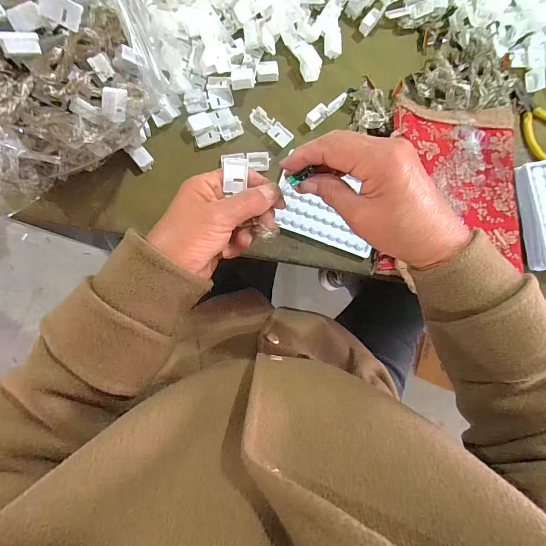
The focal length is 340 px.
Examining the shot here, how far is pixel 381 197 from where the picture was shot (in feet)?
0.75

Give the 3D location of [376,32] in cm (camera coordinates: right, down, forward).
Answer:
(13.1, -30.5, 42.5)

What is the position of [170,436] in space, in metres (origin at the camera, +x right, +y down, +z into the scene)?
(-0.066, 0.105, 0.216)

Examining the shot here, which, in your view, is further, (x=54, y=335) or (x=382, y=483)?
(x=54, y=335)

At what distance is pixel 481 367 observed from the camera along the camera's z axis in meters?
0.24

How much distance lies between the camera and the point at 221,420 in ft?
0.78

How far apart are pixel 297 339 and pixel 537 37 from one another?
49.7cm

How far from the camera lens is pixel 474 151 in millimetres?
407

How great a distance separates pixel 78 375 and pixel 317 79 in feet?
1.33

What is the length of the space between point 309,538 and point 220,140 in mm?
371

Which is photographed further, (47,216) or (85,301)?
(47,216)

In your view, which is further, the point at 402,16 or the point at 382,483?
the point at 402,16

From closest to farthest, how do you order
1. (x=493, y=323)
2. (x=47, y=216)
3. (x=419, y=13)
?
(x=493, y=323) → (x=47, y=216) → (x=419, y=13)

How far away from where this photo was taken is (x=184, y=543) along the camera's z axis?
0.518 feet

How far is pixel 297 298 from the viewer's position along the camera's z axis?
1.08m

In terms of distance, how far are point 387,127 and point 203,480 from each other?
1.326 feet

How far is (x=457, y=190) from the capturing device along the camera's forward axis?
0.41 meters

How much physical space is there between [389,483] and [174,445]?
13.0 centimetres

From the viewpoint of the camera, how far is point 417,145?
0.38 meters

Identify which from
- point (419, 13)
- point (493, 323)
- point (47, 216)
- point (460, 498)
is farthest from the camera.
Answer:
point (419, 13)

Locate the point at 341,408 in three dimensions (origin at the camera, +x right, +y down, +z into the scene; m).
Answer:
(0.048, 0.095, 0.234)

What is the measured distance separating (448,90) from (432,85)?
2.0 cm

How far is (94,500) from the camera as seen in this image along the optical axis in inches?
6.77
